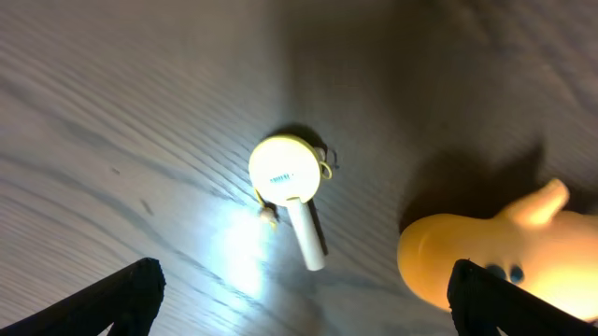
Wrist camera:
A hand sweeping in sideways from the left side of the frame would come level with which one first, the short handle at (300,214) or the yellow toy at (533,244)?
The short handle.

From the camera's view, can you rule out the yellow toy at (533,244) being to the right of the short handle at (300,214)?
No.

